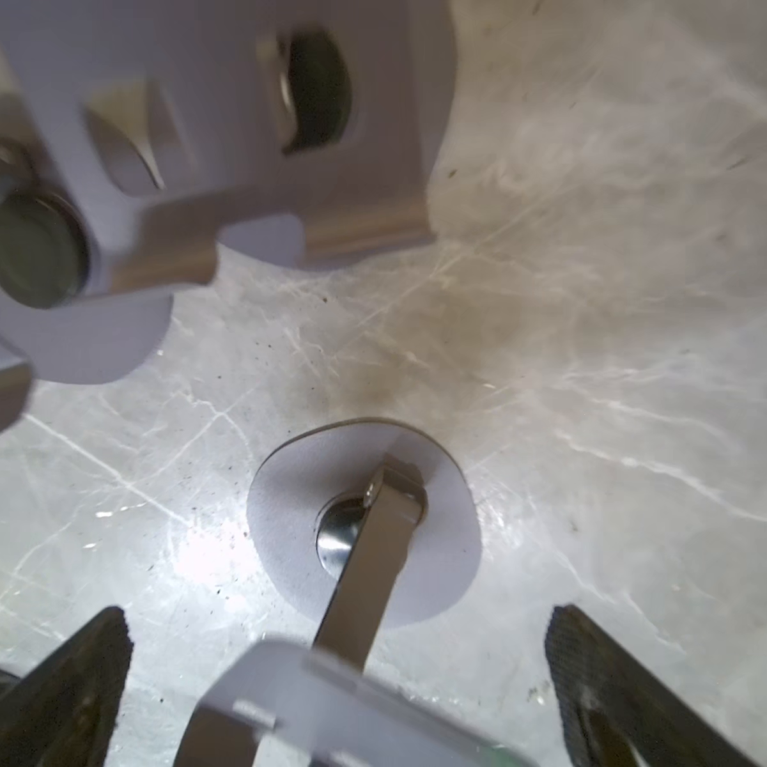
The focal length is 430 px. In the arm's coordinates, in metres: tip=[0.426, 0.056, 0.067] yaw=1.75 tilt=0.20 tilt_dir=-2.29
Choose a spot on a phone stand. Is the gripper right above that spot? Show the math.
Phone stand: at (368, 530)
Going straight down, the gripper lands at: (346, 536)
Offset right in the picture ≈ 0.006 m
Offset up in the picture ≈ 0.000 m
Picture right, in the arm's axes = (cos(yaw), sin(yaw)) = (cos(1.75), sin(1.75)) = (-0.178, 0.984)
Picture up, in the arm's axes = (-sin(yaw), cos(yaw)) = (-0.984, -0.178)
Move = offset right · picture right + offset up · picture up = 0.006 · (-0.178, 0.984) + 0.000 · (-0.984, -0.178) = (-0.001, 0.006) m
Target = tip + move = (0.426, 0.056) + (-0.001, 0.006) = (0.425, 0.062) m
Distance to move = √((-0.001)² + 0.006²) = 0.006 m
Lined up (within 0.02 m)? 0.006 < 0.02, so yes
